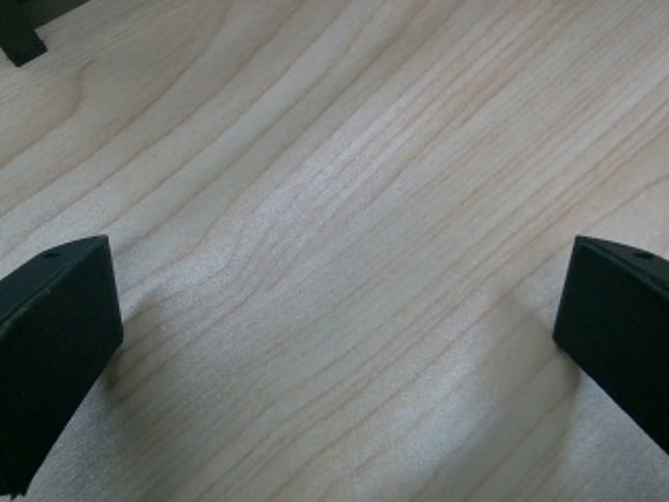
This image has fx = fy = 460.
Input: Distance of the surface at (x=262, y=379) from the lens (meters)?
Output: 0.10 m.
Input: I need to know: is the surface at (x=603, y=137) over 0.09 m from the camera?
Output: Yes.
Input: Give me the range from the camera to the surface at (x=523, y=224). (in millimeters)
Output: 121 mm.
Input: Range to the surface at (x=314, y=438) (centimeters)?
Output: 10 cm.
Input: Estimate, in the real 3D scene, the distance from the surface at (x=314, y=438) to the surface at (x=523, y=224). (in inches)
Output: 3 in.
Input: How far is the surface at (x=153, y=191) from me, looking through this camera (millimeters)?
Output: 118 mm.
